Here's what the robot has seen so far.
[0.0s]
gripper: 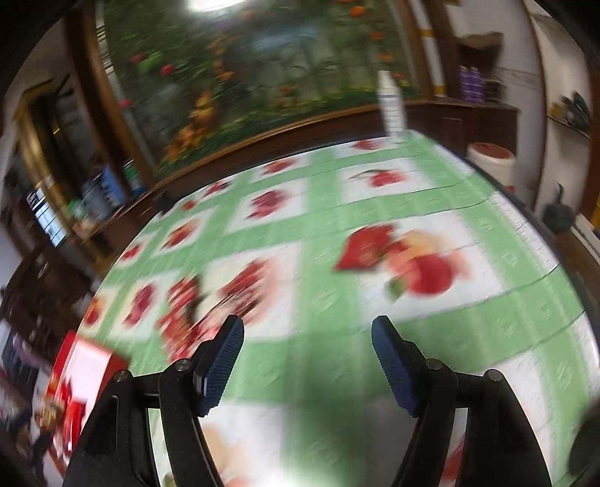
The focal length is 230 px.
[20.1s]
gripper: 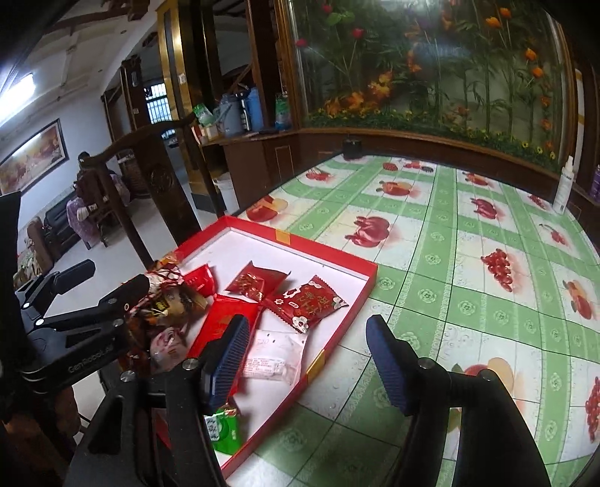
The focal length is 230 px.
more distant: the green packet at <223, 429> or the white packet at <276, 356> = The white packet.
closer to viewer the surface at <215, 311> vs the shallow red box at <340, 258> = The surface at <215, 311>.
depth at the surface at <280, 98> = 129.0 centimeters.
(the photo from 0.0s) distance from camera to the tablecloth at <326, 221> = 30.3 centimeters.
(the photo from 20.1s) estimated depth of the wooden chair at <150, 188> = 57.5 centimeters.
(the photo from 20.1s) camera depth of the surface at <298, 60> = 109.9 centimeters.
